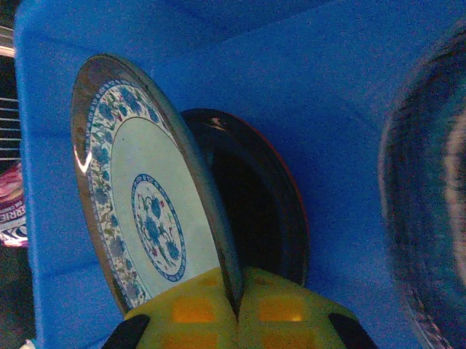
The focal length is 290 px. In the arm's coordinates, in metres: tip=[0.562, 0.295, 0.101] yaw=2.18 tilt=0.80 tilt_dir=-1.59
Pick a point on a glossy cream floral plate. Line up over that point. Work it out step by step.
Glossy cream floral plate: pixel (154, 212)
Where the gripper would land: (314, 246)
Error right in the picture ≈ -0.062 m
Error up in the picture ≈ 0.016 m
Picture right, in the arm's axes = (cos(yaw), sin(yaw)) = (cos(2.18), sin(2.18)) = (-0.572, 0.820)
Picture up, in the arm's axes = (-sin(yaw), cos(yaw)) = (-0.820, -0.572)
Move = error right × picture right + error up × picture up = -0.062 × (-0.572, 0.820) + 0.016 × (-0.820, -0.572) = (0.022, -0.060) m
New position = tip + move = (0.562, 0.295) + (0.022, -0.060) = (0.584, 0.235) m
Length of the move = √(0.022² + (-0.060)²) = 0.064 m
Lined up before the move (within 0.02 m)? 0.064 ≥ 0.02, so no
